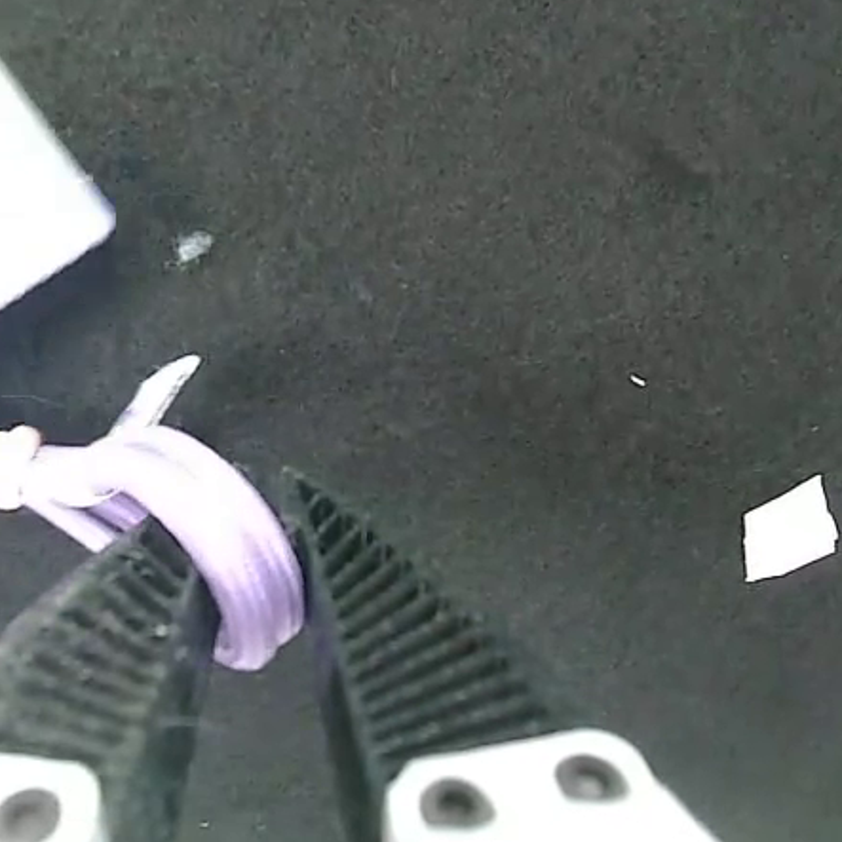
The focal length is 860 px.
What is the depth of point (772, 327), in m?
0.20
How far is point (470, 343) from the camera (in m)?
0.20
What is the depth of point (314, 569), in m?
0.11
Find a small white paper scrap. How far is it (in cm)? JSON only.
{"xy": [785, 531], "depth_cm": 21.6}
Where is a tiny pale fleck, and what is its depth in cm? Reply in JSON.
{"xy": [191, 246], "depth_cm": 18.3}
